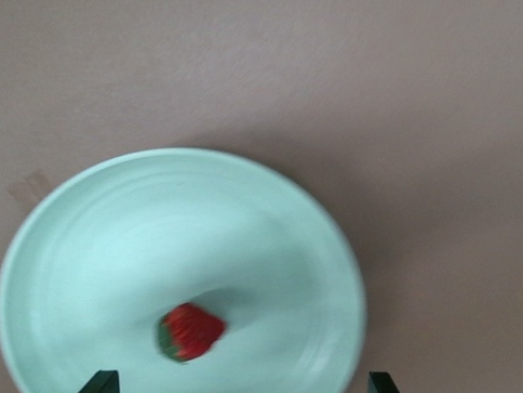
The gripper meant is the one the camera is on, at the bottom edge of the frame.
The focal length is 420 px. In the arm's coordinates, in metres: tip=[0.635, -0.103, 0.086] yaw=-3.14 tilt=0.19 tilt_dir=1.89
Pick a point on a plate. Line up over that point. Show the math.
Plate: pixel (83, 239)
Spot straight below the gripper: (244, 287)
Error right in the picture: about -0.089 m
Error up in the picture: about 0.035 m
Picture right, in the arm's axes = (cos(yaw), sin(yaw)) = (cos(-3.14), sin(-3.14)) = (-1.000, -0.002)
Picture up, in the arm's axes = (-sin(yaw), cos(yaw)) = (0.002, -1.000)
Move = error right * picture right + error up * picture up = -0.089 * (-1.000, -0.002) + 0.035 * (0.002, -1.000) = (0.089, -0.035) m
Target = tip + move = (0.635, -0.103) + (0.089, -0.035) = (0.724, -0.138) m
Distance to move = sqrt(0.089^2 + (-0.035)^2) = 0.096 m
Already lined up (within 0.02 m)? 0.096 >= 0.02, so no
